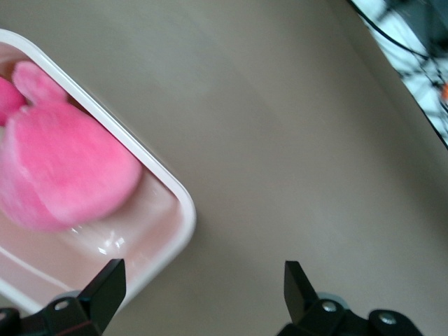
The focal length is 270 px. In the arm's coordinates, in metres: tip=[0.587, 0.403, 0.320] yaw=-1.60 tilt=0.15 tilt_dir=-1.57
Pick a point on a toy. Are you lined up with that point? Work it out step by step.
Toy: pixel (63, 176)
Going straight down, the gripper lands at: (190, 183)
Gap right in the picture ≈ -0.155 m
Gap up in the picture ≈ 0.036 m
Picture right, in the arm's axes = (cos(yaw), sin(yaw)) = (cos(-1.60), sin(-1.60)) = (-0.029, -1.000)
Picture up, in the arm's axes = (-sin(yaw), cos(yaw)) = (1.000, -0.029)
Move = gap right × picture right + gap up × picture up = -0.155 × (-0.029, -1.000) + 0.036 × (1.000, -0.029) = (0.040, 0.154) m
Target = tip + move = (0.587, 0.403) + (0.040, 0.154) = (0.627, 0.557) m
Distance to move = √(0.040² + 0.154²) = 0.159 m
Lined up (within 0.02 m)? 0.159 ≥ 0.02, so no
